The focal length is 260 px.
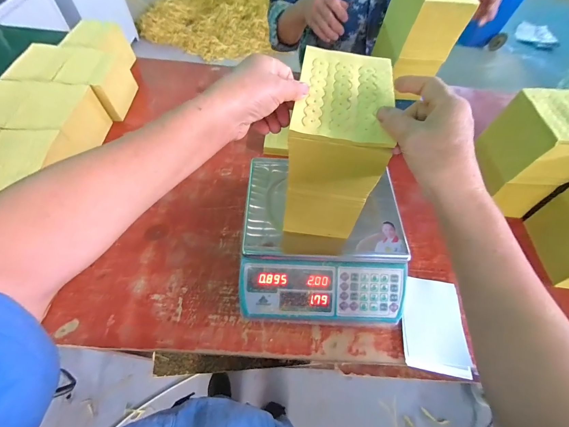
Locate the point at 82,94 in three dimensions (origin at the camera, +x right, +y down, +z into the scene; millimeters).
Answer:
(-485, -285, 628)

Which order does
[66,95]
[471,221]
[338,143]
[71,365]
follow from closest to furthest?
[471,221], [338,143], [66,95], [71,365]

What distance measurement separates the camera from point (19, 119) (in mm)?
571

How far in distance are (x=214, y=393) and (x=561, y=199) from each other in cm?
130.8

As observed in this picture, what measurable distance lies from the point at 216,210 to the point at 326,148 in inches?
14.99

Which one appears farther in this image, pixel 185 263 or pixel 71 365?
pixel 71 365

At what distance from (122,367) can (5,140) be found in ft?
3.507

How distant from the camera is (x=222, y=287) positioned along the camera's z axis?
20.29 inches

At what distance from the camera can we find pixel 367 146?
286 mm

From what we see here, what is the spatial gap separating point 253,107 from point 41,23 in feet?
7.017

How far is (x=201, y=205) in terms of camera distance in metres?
0.608

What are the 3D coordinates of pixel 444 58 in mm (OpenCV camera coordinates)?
(369, -359, 615)

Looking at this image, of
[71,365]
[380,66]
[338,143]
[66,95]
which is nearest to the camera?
[338,143]

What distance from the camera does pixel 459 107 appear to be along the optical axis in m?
0.241

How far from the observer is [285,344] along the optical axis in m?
0.467

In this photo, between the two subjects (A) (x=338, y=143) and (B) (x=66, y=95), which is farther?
(B) (x=66, y=95)

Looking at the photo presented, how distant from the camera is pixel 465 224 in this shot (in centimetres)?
23.4

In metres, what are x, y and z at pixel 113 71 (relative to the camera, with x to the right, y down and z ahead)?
(-0.458, -0.380, 0.702)

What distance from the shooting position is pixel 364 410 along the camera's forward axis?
1.161 metres

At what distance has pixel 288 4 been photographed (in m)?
0.762

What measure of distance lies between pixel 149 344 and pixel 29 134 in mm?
505

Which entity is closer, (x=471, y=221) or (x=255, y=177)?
(x=471, y=221)

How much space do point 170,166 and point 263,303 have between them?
12.09 inches
